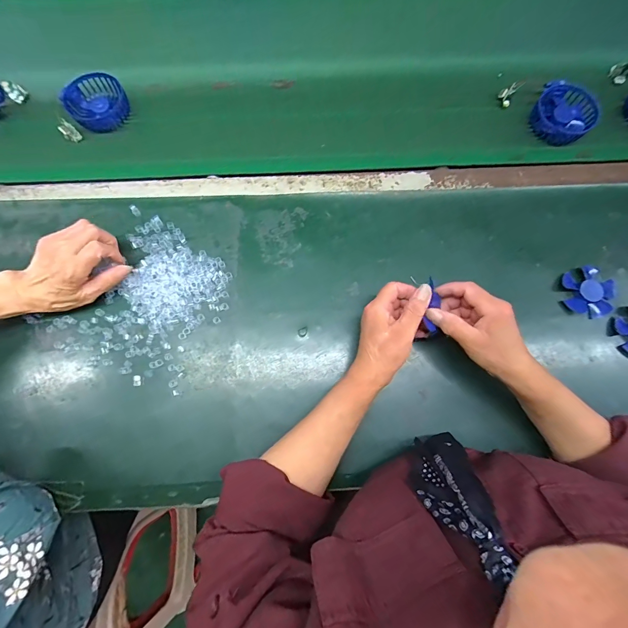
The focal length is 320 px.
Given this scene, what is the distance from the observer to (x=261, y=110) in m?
0.739

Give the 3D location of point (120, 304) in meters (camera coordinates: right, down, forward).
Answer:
(-0.261, -0.013, 0.436)

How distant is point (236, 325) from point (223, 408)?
10.9 centimetres

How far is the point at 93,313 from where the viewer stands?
43.5cm

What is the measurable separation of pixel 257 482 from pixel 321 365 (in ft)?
0.512

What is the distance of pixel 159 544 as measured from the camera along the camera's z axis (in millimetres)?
1018

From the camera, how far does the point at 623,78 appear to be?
57.7 centimetres

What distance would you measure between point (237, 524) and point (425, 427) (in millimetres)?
244

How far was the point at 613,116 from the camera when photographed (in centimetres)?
61.1

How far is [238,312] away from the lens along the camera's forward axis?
0.442 meters

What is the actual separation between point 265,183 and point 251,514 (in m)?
0.429

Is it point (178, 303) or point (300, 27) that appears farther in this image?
point (300, 27)

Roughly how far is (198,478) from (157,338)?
0.185 metres

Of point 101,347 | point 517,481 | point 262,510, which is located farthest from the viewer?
point 101,347

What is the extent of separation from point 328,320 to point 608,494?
12.48 inches

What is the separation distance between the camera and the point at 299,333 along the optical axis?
436mm

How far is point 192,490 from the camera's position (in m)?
0.390

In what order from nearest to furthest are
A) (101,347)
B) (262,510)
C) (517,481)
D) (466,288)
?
1. (517,481)
2. (262,510)
3. (466,288)
4. (101,347)

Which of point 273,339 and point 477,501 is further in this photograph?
point 273,339

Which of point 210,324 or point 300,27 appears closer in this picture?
point 210,324

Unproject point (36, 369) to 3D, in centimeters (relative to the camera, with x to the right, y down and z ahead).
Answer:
(-36.3, 7.2, 42.2)

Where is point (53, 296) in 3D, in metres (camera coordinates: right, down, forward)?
(-0.321, -0.022, 0.397)

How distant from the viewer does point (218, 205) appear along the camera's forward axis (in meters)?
0.476
